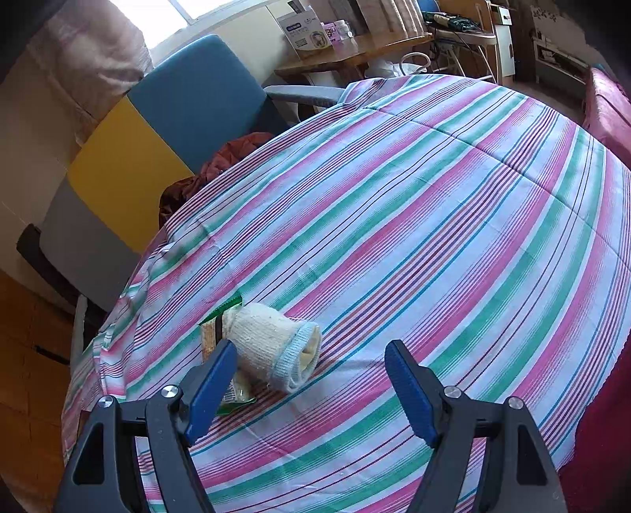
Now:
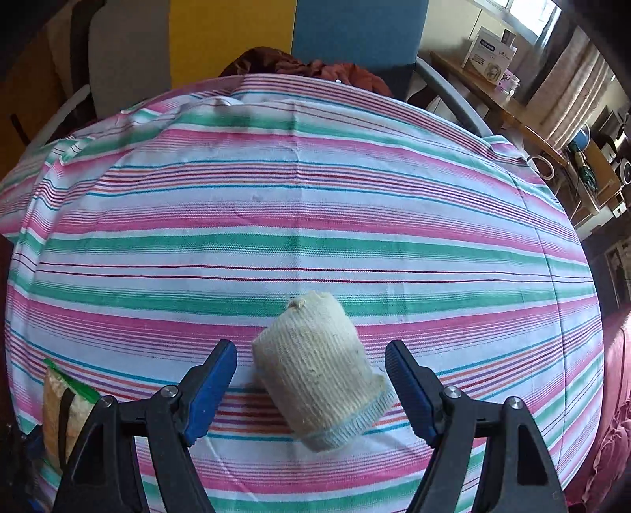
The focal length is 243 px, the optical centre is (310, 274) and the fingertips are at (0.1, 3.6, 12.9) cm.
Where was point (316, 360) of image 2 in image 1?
[247, 333]
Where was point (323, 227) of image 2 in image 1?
[247, 273]
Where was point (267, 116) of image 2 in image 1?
[191, 239]
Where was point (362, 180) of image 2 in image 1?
[256, 227]
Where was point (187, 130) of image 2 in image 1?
[160, 280]
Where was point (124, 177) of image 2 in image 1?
[146, 329]
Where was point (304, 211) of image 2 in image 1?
[234, 273]
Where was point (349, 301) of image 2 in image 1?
[279, 298]
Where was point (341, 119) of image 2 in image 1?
[229, 201]
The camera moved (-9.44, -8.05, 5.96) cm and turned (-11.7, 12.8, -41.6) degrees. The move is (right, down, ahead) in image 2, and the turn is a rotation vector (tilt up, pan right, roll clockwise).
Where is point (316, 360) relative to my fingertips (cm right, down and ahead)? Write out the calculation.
Same point in image 1: (247, 333)
Lens distortion: small
Corrected for the turn = (247, 333) rotated by (11.7, -12.8, 41.6) degrees = (181, 208)
Shift in y = 208 - 360 = -152 px
Pixels from centre = 208 - 274 = -66 px
Depth = (focal length * move down - pixels from centre * move ahead) / shift = (243 * (-8.05) - (-66) * 5.96) / (-152) = (-1956.15 - (-393.36)) / (-152) = -1562.79 / (-152) = 10.3 cm
Right of the camera: about 0.2 cm
Down from the camera: about 3.8 cm
From the fingertips = (right, down, depth) - fingertips = (0.2, 3.8, 10.3) - (0.1, 3.6, 12.9) = (0.1, 0.2, -2.6) cm
Between the fingers? maybe
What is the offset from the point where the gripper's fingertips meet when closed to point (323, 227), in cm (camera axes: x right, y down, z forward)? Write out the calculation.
Same point in image 1: (247, 273)
Lens distortion: small
Corrected for the turn = (247, 273) rotated by (11.7, -12.8, 41.6) degrees = (223, 157)
Shift in x = 223 - 323 = -100 px
Pixels from centre = 223 - 310 = -87 px
Depth = (focal length * move right - pixels from centre * move ahead) / shift = (243 * (-9.44) - (-87) * 5.96) / (-100) = (-2293.92 - (-518.52)) / (-100) = -1775.4 / (-100) = 17.8 cm
Right of the camera = (x - centre x) * depth / focal length = (323 - 310) * 17.8 / 243 = 1.0 cm
Down from the camera = (y - centre y) * depth / focal length = (227 - 274) * 17.8 / 243 = -3.4 cm
From the fingertips = (right, down, depth) - fingertips = (1.0, -3.4, 17.8) - (0.1, 3.6, 12.9) = (0.9, -7.0, 4.9) cm
Between the fingers? no
